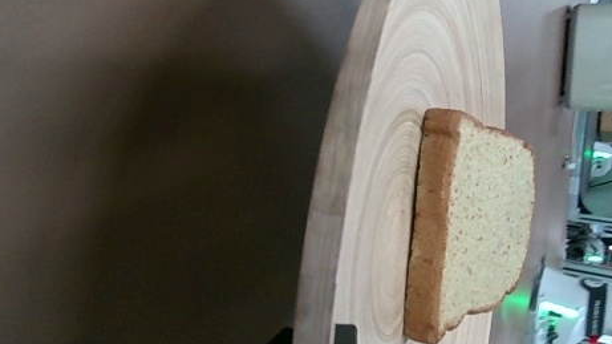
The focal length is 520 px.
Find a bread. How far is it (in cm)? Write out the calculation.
Location: (474, 207)
Opposite edges: (463, 314), (481, 125)
Size in pixels = √((481 − 463)² + (314 − 125)²) = 190 px
Real size ≈ 9.6 cm
Distance = focal length × real size / size in pixels = 520 × 9.6 / 190 = 26.3 cm
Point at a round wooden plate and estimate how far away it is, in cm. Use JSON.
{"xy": [424, 51], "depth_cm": 21.2}
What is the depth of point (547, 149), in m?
1.151
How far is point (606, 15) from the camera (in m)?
1.142
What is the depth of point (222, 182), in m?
0.205
